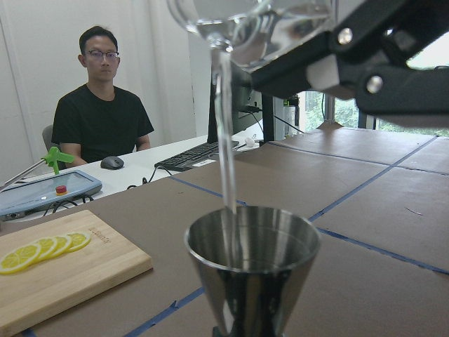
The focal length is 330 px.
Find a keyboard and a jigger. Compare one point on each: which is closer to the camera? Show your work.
Keyboard: at (181, 161), depth ≈ 124.9 cm
Jigger: at (253, 287), depth ≈ 12.4 cm
Compare the depths: 12.4 < 124.9
Closer: jigger
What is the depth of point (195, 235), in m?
0.147
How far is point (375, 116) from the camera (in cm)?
10.1
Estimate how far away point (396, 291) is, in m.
0.380
